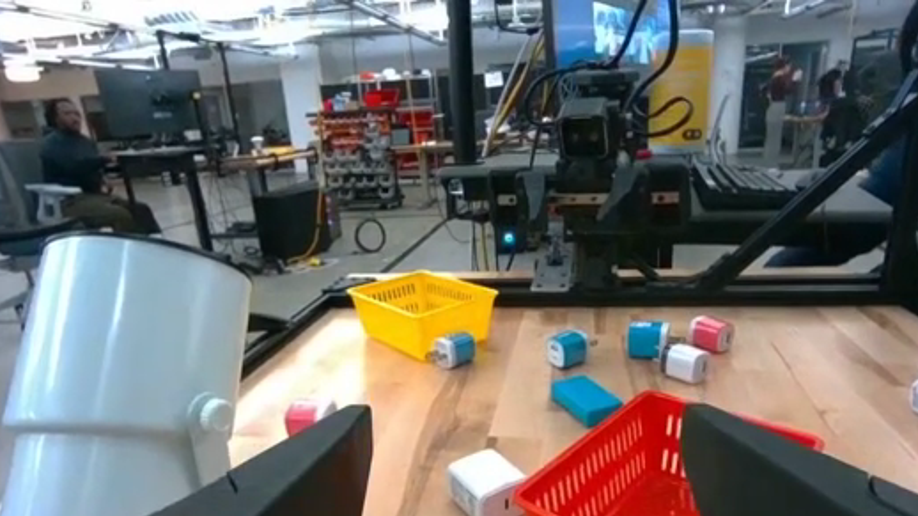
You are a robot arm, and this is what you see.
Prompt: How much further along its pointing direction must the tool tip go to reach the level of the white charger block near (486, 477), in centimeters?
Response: Approximately 21.3 cm

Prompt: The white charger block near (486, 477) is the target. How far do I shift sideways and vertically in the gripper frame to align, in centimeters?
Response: Left: 0.6 cm, down: 16.1 cm

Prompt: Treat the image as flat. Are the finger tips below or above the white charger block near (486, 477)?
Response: Above

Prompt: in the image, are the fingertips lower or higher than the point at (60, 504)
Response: Higher

